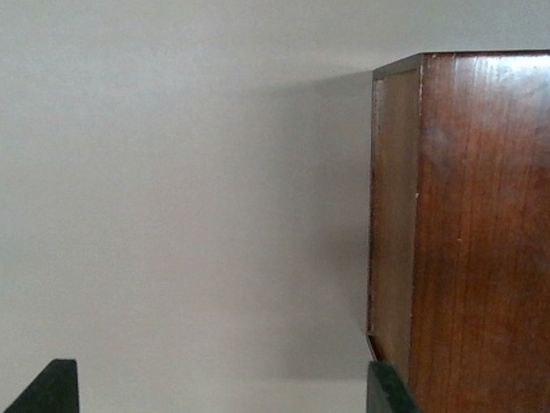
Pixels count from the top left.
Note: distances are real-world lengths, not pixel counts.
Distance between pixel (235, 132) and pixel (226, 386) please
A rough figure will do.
35cm.
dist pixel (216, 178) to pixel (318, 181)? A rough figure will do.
13cm.
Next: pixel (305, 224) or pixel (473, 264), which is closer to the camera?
Pixel (473, 264).
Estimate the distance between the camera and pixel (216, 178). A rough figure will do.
62cm.
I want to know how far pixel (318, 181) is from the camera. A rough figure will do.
62cm.
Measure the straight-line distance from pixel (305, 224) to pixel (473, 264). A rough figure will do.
25cm.
